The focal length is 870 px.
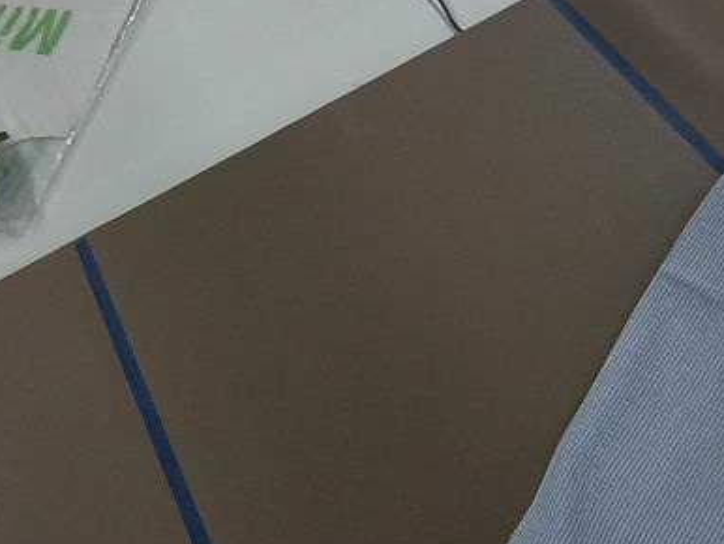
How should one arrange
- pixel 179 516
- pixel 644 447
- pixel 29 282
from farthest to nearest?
1. pixel 29 282
2. pixel 179 516
3. pixel 644 447

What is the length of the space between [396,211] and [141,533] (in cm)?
26.2

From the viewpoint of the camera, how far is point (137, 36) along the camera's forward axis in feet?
2.890

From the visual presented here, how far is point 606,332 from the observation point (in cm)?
52.7

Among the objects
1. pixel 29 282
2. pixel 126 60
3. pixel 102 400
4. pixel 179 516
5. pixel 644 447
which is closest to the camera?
pixel 644 447

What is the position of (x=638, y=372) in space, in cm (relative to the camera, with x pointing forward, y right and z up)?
(50.8, 16.2, -5.9)

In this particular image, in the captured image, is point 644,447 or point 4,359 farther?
point 4,359

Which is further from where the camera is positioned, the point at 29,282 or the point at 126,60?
the point at 126,60

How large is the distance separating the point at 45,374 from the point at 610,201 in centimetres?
39.2

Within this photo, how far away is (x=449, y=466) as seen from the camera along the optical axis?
1.662 ft

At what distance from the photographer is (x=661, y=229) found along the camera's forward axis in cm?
55.2

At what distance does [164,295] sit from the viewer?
0.600 meters

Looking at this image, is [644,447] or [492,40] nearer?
[644,447]

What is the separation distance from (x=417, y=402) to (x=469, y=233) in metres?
0.122

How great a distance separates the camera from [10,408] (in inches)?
22.86

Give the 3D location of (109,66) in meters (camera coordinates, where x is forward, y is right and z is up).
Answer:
(0.865, -0.248, 0.203)

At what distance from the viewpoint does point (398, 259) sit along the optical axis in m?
0.579

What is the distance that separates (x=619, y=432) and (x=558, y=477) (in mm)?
45

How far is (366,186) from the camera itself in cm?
61.2

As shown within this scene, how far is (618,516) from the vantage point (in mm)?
473

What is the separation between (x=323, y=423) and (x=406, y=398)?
0.053m

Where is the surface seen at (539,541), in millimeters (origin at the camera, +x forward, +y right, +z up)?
(473, 96, -146)
